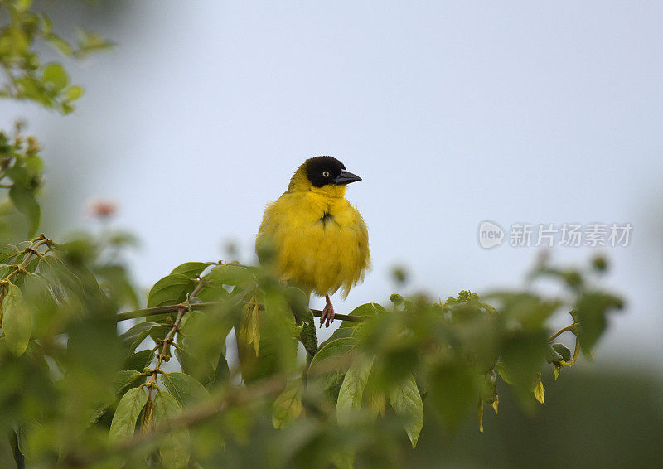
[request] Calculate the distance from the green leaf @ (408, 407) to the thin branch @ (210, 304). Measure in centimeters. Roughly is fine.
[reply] approximately 14cm
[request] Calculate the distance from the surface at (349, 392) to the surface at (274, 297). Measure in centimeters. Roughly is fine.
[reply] approximately 9cm
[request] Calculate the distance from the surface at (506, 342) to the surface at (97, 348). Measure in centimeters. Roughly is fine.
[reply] approximately 18cm
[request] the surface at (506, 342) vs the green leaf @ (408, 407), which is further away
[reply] the green leaf @ (408, 407)
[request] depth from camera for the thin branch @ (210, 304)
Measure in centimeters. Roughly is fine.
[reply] approximately 69cm
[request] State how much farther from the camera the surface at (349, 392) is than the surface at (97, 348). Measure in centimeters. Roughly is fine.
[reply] approximately 14cm
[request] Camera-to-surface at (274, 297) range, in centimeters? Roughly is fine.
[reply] approximately 57cm
